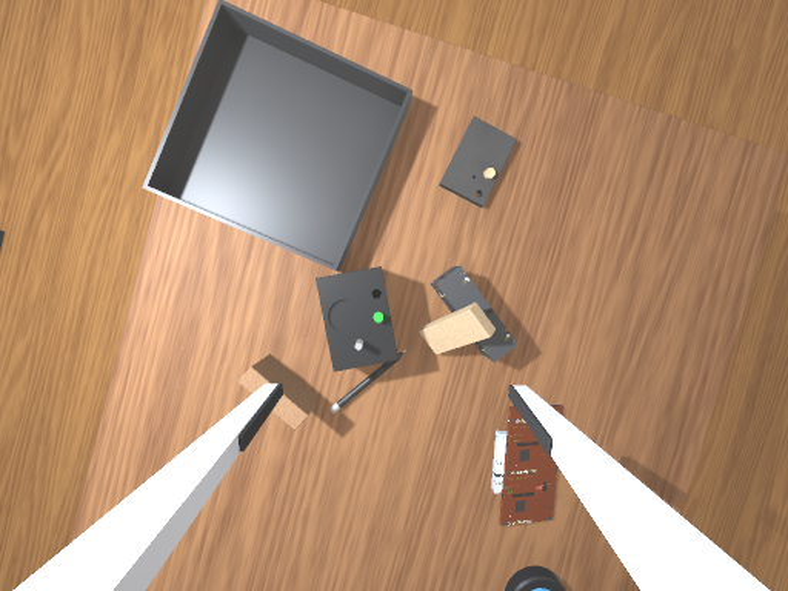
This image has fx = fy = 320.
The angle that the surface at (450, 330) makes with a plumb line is 39°.
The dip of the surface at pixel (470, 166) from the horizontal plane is 0°.
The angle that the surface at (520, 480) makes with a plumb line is 80°.
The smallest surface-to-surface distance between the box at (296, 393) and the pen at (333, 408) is 22 millimeters.
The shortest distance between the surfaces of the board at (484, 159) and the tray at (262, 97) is 79 millimeters.
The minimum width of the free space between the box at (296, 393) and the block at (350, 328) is 59 millimeters.
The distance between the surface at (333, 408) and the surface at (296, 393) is 63 millimeters.
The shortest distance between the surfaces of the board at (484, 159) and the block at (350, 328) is 141 millimeters.
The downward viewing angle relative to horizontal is 86°.
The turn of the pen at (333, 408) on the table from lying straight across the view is 39°.
